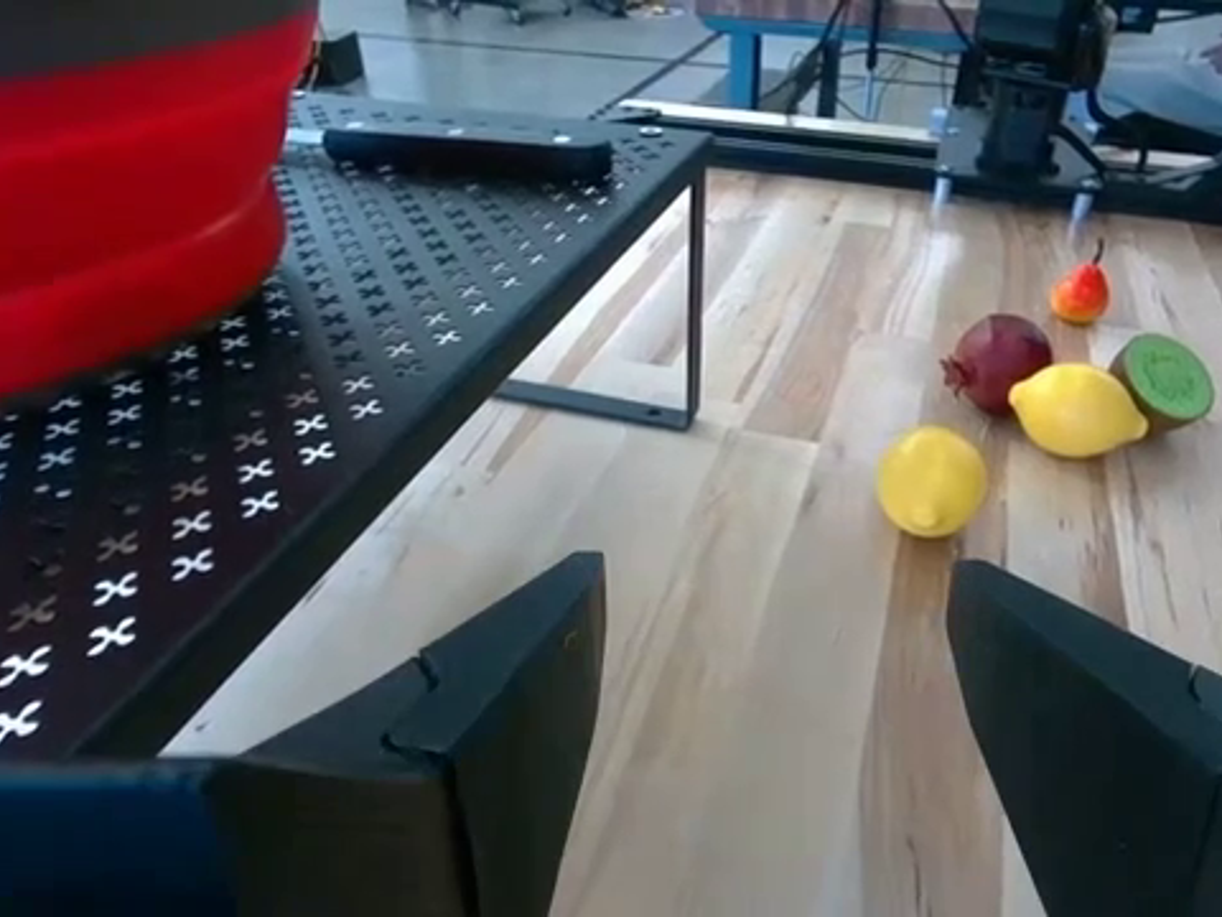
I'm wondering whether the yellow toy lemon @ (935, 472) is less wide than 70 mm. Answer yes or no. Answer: Yes.
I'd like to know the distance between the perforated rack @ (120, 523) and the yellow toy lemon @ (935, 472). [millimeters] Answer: 266
